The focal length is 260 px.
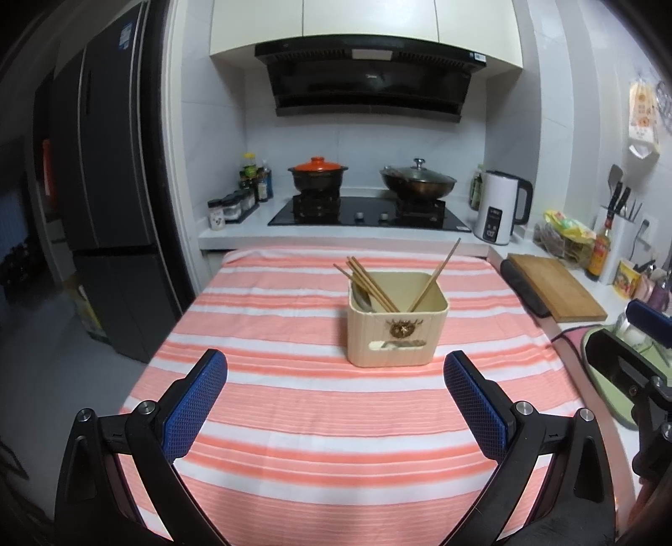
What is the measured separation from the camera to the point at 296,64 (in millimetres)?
803

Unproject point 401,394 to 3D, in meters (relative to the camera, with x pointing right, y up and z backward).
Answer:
(0.110, -0.189, -0.381)

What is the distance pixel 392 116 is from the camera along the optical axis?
1077 millimetres

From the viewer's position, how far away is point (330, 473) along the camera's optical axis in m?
0.271

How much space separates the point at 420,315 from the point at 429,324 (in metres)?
0.026

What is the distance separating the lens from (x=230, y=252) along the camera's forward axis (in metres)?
0.813

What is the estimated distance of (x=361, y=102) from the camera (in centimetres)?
97.2

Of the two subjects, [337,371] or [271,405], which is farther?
[337,371]

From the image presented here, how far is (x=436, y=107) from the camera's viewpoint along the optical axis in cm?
94.2

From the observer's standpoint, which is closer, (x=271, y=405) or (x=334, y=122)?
(x=271, y=405)

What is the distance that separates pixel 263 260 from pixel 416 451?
0.660 metres

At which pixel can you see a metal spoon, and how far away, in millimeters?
(362, 298), 472 millimeters

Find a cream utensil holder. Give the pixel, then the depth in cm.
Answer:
(396,331), 38.6 cm

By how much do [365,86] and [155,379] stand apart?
122.8 centimetres

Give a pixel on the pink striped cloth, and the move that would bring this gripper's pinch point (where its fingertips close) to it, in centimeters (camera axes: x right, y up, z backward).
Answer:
(293, 420), offset (-6.0, -17.9, -21.4)

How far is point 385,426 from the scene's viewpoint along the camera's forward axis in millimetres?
332

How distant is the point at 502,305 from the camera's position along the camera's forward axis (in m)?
0.555

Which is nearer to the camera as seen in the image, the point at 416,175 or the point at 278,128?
the point at 416,175

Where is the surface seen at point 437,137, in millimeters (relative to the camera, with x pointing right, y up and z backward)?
(523, 709, -1101)

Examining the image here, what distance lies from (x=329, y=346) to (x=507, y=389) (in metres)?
0.351
